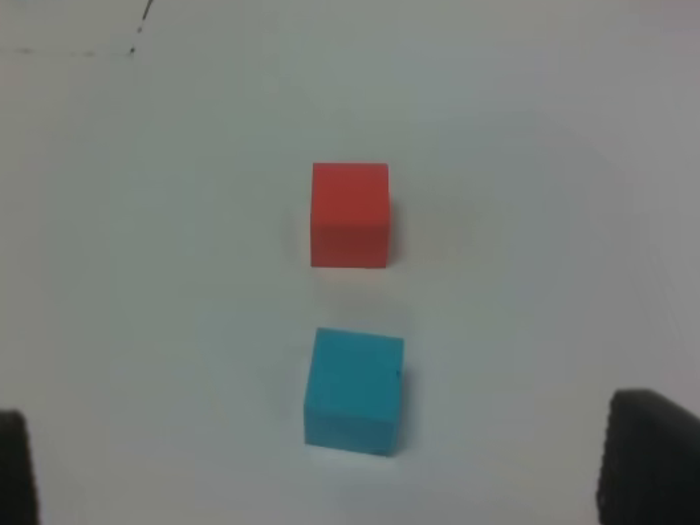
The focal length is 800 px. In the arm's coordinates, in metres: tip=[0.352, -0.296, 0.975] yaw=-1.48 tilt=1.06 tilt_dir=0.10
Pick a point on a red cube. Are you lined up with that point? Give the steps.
Red cube: at (350, 212)
Spot straight below the gripper: below the image
Gap right in the image ~ 0.028 m
Gap up in the image ~ 0.204 m
Image right, in the arm's axes = (cos(yaw), sin(yaw)) = (cos(-1.48), sin(-1.48)) = (0.091, -0.996)
Image up, in the arm's axes = (-sin(yaw), cos(yaw)) = (0.996, 0.091)
Move = gap right * image right + gap up * image up = 0.028 * (0.091, -0.996) + 0.204 * (0.996, 0.091) = (0.206, -0.009) m
New position = tip + move = (0.352, -0.296) + (0.206, -0.009) = (0.558, -0.305) m
Distance to move = sqrt(0.206**2 + (-0.009)**2) = 0.206 m
Lined up (within 0.02 m)? 0.206 >= 0.02, so no
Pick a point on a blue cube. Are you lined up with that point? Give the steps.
Blue cube: at (353, 390)
Spot straight below the gripper: below the image
Gap right in the image ~ 0.023 m
Gap up in the image ~ 0.109 m
Image right, in the arm's axes = (cos(yaw), sin(yaw)) = (cos(-1.48), sin(-1.48)) = (0.091, -0.996)
Image up, in the arm's axes = (-sin(yaw), cos(yaw)) = (0.996, 0.091)
Move = gap right * image right + gap up * image up = 0.023 * (0.091, -0.996) + 0.109 * (0.996, 0.091) = (0.111, -0.013) m
New position = tip + move = (0.352, -0.296) + (0.111, -0.013) = (0.463, -0.309) m
Distance to move = sqrt(0.111**2 + (-0.013)**2) = 0.112 m
Lined up (within 0.02 m)? 0.112 >= 0.02, so no
